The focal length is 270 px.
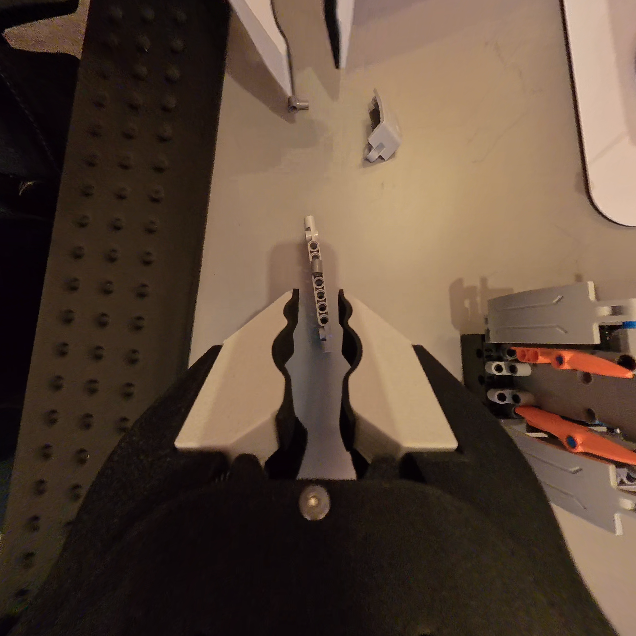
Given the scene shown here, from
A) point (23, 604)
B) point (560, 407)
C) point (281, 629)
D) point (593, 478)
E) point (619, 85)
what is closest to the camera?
point (281, 629)

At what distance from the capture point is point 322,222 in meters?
0.197

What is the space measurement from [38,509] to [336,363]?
0.674 feet

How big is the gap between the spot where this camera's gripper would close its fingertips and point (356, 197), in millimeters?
91

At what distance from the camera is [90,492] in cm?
5.4

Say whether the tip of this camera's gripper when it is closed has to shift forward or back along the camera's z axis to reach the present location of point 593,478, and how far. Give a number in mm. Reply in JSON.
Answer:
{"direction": "back", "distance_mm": 53}

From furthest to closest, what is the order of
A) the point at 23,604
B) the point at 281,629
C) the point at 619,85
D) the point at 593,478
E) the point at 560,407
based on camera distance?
the point at 619,85, the point at 23,604, the point at 560,407, the point at 593,478, the point at 281,629

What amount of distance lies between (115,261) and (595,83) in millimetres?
363

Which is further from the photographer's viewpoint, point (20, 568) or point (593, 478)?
point (20, 568)

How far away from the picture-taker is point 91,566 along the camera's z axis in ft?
0.146

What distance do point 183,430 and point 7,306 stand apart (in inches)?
7.91

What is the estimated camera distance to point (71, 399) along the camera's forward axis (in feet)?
0.559

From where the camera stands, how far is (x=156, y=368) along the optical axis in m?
0.174

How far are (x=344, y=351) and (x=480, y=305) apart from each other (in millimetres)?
130

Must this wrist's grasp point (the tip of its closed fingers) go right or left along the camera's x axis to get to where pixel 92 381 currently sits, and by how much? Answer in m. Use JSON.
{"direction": "left", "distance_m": 0.146}

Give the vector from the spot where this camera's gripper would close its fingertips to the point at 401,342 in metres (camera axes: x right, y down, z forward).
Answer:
(0.029, 0.024, -0.057)

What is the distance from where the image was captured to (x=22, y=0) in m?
0.309

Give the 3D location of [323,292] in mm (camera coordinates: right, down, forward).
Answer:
(3, -16, 170)

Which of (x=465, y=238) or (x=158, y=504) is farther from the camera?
(x=465, y=238)

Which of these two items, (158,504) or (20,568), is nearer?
(158,504)

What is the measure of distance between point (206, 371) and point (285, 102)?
0.718ft

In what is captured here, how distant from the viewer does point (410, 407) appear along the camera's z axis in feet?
0.237

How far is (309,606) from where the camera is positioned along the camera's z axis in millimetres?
38

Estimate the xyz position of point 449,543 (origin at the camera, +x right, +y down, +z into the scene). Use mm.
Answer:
(22, 38, 45)

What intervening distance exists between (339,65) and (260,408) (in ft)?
0.679

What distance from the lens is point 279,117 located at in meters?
0.204

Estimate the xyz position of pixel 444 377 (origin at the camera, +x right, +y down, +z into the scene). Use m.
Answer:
(0.039, 0.018, 0.081)
